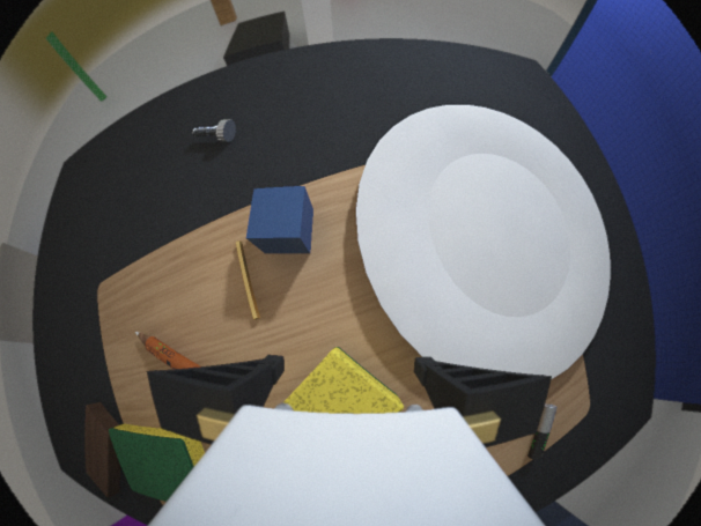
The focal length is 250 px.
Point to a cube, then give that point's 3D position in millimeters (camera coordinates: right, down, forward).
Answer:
(281, 221), at (-44, -27, 157)

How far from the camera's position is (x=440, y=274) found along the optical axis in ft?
0.581

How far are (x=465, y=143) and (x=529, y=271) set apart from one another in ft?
0.423

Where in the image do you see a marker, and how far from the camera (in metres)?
(165, 353), 0.160 metres

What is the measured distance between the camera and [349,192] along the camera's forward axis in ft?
0.661

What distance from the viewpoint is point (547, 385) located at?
0.205 ft

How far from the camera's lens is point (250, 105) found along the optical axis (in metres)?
0.236

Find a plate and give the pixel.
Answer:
(482, 242)

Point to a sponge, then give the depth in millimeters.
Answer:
(156, 457), 124 millimeters

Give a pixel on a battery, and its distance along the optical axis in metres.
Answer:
(543,432), 0.134 metres

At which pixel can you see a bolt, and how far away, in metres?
(222, 132), 0.203 metres

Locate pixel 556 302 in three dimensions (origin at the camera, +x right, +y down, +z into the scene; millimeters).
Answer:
(180, 34, 168)

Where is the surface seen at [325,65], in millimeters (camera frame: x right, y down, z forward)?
(-32, -248, 251)

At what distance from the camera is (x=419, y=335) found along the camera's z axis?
158 mm

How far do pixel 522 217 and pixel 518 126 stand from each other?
11.0cm

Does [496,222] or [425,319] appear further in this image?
[496,222]

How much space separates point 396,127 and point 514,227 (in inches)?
5.28

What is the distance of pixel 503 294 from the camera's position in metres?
0.173

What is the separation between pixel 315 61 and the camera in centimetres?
25.4

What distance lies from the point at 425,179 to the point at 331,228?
87 mm

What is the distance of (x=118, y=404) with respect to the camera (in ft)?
0.520

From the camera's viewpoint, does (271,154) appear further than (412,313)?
Yes
